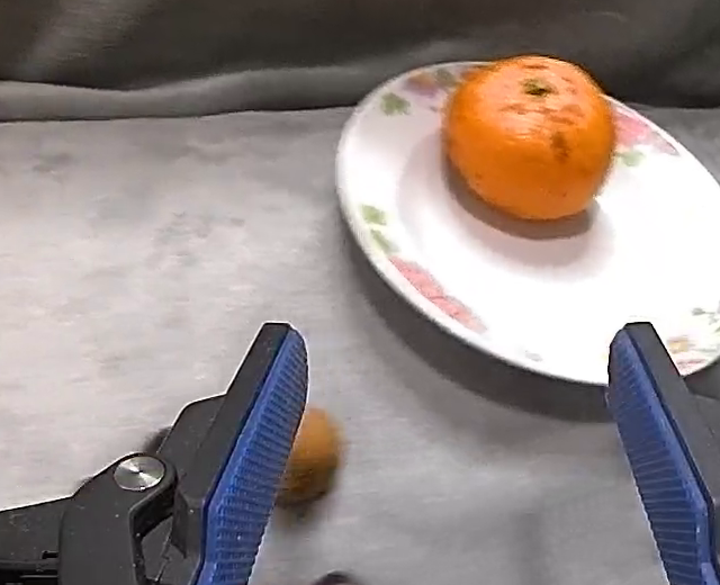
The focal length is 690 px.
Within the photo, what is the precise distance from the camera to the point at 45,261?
233 mm

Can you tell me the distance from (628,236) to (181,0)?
222mm

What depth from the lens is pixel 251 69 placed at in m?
0.305

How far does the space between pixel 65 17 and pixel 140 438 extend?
17.7 cm

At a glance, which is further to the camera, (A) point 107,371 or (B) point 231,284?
(B) point 231,284

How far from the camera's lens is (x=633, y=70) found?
1.189 ft

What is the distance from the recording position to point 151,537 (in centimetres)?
7.6

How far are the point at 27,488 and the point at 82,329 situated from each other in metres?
0.059

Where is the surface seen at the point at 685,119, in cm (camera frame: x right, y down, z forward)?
(19.8, -10.1, 37.9)

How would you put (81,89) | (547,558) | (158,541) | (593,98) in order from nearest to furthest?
(158,541) < (547,558) < (593,98) < (81,89)

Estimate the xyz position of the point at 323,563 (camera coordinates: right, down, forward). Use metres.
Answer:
(-0.013, 0.080, 0.193)

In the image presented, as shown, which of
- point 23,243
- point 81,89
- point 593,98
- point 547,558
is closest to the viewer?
point 547,558

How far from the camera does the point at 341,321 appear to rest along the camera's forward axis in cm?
24.8

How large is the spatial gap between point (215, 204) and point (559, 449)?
157 mm

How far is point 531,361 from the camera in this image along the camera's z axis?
212 millimetres

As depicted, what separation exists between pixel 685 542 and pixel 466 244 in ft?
0.691

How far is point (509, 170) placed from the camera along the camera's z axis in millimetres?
258

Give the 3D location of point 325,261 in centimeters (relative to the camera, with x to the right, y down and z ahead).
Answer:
(-1.3, -1.1, 26.1)

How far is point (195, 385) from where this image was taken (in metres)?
0.220

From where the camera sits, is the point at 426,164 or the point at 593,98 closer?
the point at 593,98

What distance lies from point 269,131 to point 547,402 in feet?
0.537

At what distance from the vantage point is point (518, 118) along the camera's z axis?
254 millimetres

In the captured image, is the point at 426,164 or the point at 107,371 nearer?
the point at 107,371
